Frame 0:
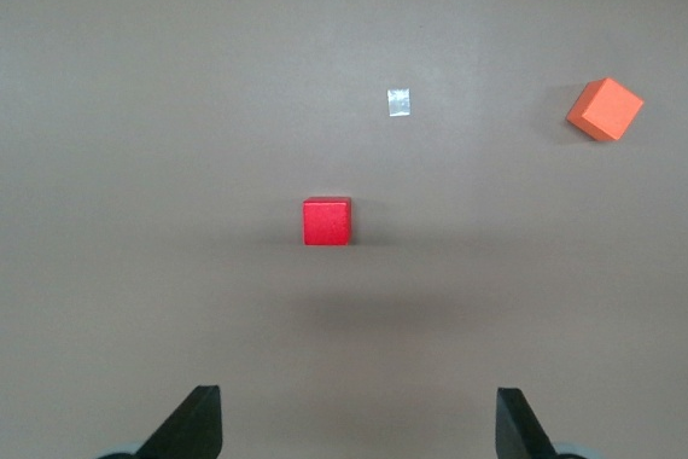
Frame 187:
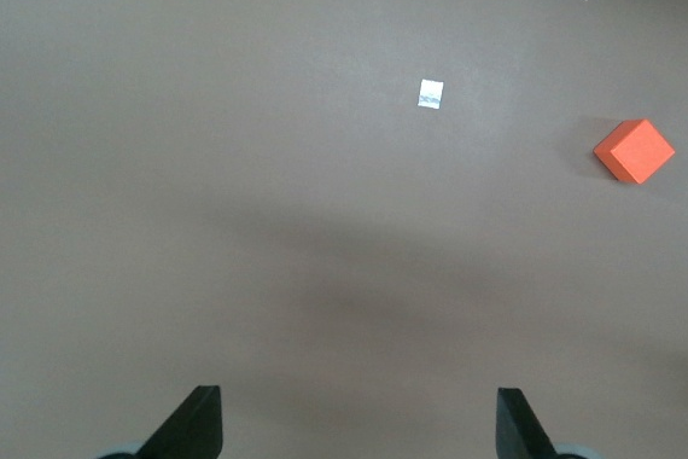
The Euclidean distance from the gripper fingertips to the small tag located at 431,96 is 42 cm.
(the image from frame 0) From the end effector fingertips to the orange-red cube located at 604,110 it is 45 cm.
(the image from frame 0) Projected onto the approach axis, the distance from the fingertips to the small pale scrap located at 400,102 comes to 39 cm.
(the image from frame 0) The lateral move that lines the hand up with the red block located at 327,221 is 6 cm to the left.
